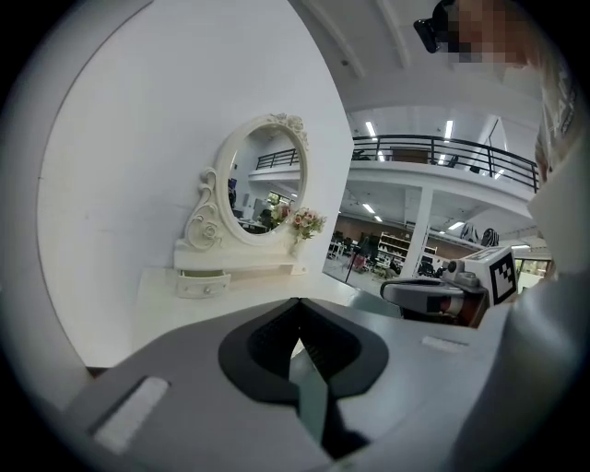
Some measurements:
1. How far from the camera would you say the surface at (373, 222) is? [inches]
Its depth is about 208.1 in.
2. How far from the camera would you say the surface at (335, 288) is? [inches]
Its depth is about 30.2 in.
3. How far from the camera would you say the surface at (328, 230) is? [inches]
Its depth is about 50.3 in.
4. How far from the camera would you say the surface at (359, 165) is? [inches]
Its depth is about 116.8 in.
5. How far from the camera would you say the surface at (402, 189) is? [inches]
Its depth is about 104.9 in.
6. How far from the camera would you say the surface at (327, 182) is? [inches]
Its depth is about 42.1 in.
